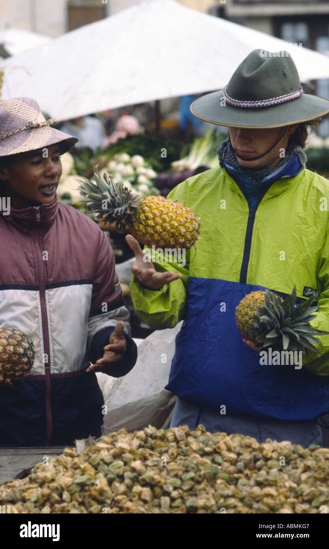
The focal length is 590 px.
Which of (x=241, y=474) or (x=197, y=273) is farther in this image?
(x=197, y=273)

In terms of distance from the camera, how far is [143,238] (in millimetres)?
2336

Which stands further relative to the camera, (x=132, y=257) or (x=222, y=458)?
(x=132, y=257)

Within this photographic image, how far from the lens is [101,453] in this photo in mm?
2105

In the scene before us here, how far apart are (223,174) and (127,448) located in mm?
1294

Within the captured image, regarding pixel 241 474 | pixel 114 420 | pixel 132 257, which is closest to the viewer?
pixel 241 474

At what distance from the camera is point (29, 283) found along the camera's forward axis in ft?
8.48

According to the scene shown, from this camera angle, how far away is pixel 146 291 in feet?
8.03

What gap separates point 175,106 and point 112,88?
11984mm

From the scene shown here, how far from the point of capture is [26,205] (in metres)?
2.62

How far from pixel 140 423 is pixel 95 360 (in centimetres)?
76

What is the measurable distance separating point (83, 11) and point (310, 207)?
1648 centimetres

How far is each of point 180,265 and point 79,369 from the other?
2.19 ft

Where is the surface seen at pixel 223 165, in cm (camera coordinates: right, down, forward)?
(26, -49, 264)

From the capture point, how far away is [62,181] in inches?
250

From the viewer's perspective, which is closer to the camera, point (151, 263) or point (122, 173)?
point (151, 263)

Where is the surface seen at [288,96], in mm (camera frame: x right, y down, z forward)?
(528, -762, 2512)

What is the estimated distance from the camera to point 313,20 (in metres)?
17.2

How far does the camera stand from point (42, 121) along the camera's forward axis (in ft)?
8.60

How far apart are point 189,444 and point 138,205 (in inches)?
36.6

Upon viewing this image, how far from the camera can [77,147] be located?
313 inches

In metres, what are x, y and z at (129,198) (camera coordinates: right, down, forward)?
(-0.14, -0.30, 2.30)

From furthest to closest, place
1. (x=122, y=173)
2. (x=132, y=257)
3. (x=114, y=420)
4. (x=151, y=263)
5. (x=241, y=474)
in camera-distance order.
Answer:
(x=122, y=173), (x=132, y=257), (x=114, y=420), (x=151, y=263), (x=241, y=474)
